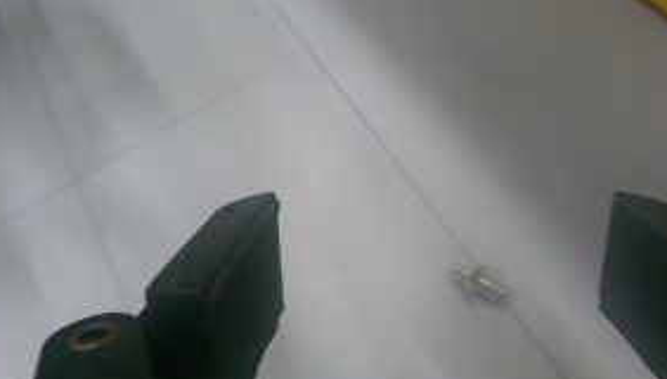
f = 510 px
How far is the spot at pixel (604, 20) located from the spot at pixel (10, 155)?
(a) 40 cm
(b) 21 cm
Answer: (b)
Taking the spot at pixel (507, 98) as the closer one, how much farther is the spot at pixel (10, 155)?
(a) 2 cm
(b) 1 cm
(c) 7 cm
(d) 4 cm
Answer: (d)
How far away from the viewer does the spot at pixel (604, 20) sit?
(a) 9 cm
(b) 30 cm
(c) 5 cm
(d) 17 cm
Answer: (d)
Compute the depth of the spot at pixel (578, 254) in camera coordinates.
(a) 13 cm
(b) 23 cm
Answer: (a)
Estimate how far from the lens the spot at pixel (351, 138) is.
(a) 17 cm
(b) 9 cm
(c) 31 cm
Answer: (a)
